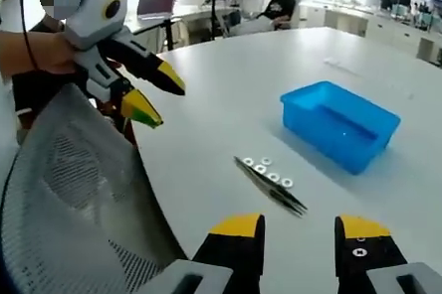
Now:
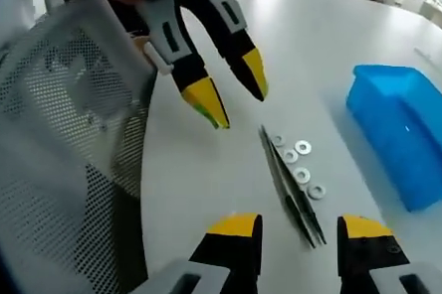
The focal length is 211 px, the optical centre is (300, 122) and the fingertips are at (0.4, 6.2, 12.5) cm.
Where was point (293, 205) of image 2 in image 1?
[276, 194]
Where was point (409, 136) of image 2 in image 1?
[337, 129]
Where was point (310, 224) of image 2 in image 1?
[292, 203]
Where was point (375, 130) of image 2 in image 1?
[310, 133]
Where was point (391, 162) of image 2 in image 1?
[327, 148]
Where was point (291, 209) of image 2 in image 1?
[276, 197]
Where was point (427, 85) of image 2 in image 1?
[338, 90]
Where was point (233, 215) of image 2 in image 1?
[233, 215]
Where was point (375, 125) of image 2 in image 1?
[308, 130]
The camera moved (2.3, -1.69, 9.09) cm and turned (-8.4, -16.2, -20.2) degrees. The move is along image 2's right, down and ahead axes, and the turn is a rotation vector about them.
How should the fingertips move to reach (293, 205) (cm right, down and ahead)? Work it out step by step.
Same point in image 1: (276, 194)
Lens distortion: small
Corrected for the turn = (276, 194) rotated by (8.4, 16.2, 20.2) degrees = (317, 159)
Parallax in y = 159 - 205 = -46 px
Pixels from centre = 159 - 122 = 37 px
Depth = (focal length * move down - pixels from centre * move ahead) / parallax = (211 * (-1.69) - 37 * 9.09) / (-46) = (-356.59 - 336.33) / (-46) = -692.92 / (-46) = 15.1 cm
Right of the camera ~ -0.5 cm
Down from the camera ~ 6.3 cm
From the fingertips = (right, down, depth) - fingertips = (-0.5, 6.3, 15.1) - (0.4, 6.2, 12.5) = (-0.9, 0.1, 2.6) cm
Is that point where the fingertips would close? no
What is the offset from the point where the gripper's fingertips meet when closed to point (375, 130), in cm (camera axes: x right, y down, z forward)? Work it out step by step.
Same point in image 1: (310, 133)
Lens distortion: small
Corrected for the turn = (310, 133) rotated by (8.4, 16.2, 20.2) degrees = (372, 116)
Parallax in y = 116 - 130 = -14 px
Pixels from centre = 116 - 122 = -6 px
Depth = (focal length * move down - pixels from centre * move ahead) / parallax = (211 * (-1.69) - (-6) * 9.09) / (-14) = (-356.59 - (-54.54)) / (-14) = -302.05 / (-14) = 21.6 cm
Right of the camera ~ 8.0 cm
Down from the camera ~ 0.9 cm
From the fingertips = (right, down, depth) - fingertips = (8.0, 0.9, 21.6) - (0.4, 6.2, 12.5) = (7.6, -5.3, 9.1) cm
Is that point where the fingertips would close? no
